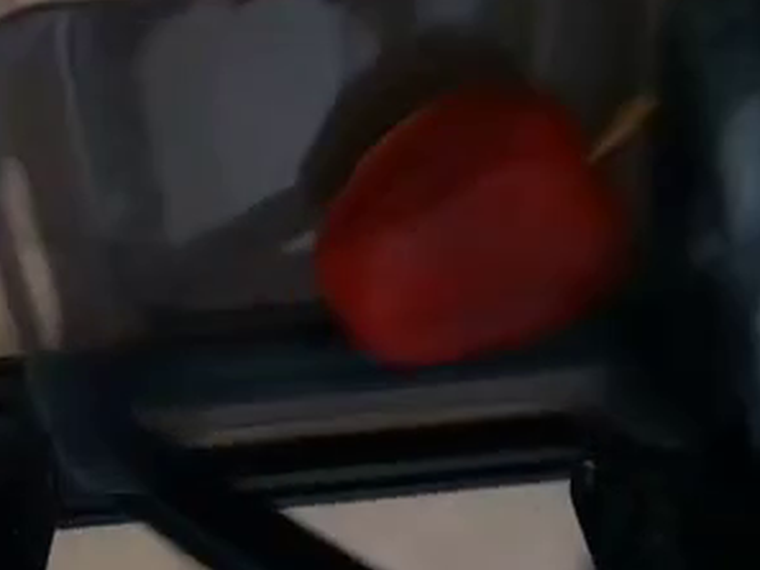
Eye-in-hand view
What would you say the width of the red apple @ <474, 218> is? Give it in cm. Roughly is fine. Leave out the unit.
8
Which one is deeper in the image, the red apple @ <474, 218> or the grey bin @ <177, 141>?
grey bin
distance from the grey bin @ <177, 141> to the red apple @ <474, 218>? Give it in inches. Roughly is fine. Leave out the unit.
4
